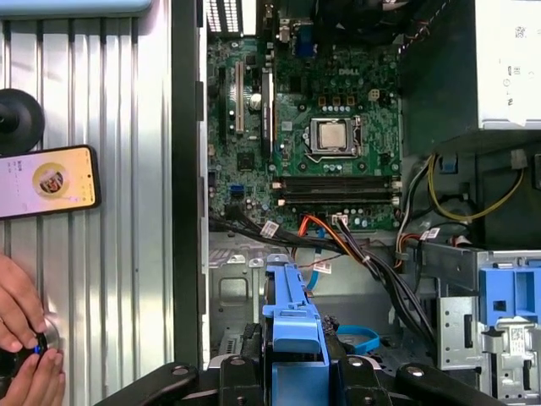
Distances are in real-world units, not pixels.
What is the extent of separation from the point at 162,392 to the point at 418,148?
0.383 m

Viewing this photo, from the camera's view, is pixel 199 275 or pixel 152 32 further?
pixel 152 32

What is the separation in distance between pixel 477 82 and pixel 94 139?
0.426 meters

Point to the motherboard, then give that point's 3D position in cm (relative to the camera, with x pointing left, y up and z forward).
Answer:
[297, 110], at (-3.5, 12.2, 42.0)

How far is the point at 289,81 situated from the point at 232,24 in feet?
0.308

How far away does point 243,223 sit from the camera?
1.184 ft

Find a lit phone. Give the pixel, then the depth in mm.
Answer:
(46, 182), 409 mm

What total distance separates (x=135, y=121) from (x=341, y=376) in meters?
0.407

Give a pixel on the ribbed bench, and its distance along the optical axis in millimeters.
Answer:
(127, 127), 425 millimeters

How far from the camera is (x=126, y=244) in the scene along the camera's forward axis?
42.5 cm

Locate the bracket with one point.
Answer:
[292,326]

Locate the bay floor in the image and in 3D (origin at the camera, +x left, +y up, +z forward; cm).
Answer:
[237,283], at (4.1, -9.7, 42.7)

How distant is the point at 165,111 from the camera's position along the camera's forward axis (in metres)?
0.426

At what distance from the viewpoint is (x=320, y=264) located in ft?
1.241

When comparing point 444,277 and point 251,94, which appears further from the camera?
point 251,94

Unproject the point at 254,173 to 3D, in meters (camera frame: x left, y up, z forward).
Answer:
(0.018, 0.042, 0.416)

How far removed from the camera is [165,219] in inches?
16.72

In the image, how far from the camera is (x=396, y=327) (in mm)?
437

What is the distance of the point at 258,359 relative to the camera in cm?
12.6

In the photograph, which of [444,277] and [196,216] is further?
[444,277]

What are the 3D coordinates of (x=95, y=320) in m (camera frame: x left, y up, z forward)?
(0.221, -0.143, 0.422)

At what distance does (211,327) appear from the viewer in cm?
42.2
